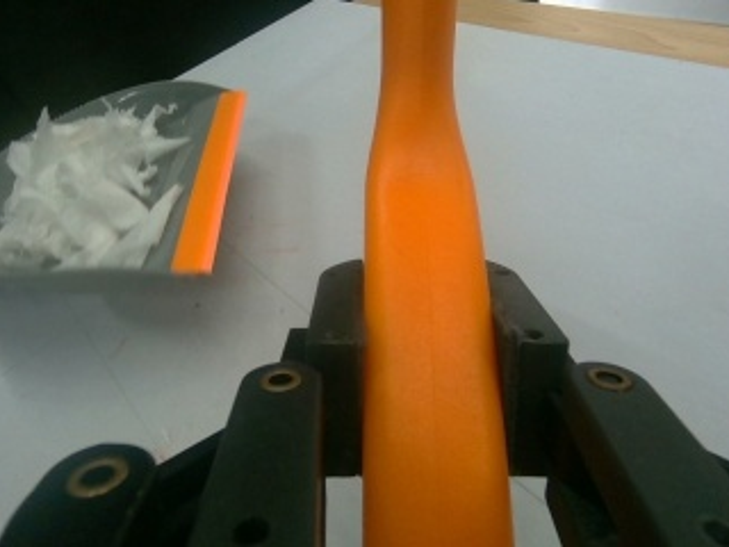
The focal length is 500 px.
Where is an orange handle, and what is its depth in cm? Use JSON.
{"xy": [436, 468], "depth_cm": 7.3}
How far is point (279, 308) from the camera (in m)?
0.257
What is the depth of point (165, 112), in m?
0.296
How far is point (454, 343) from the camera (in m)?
0.083
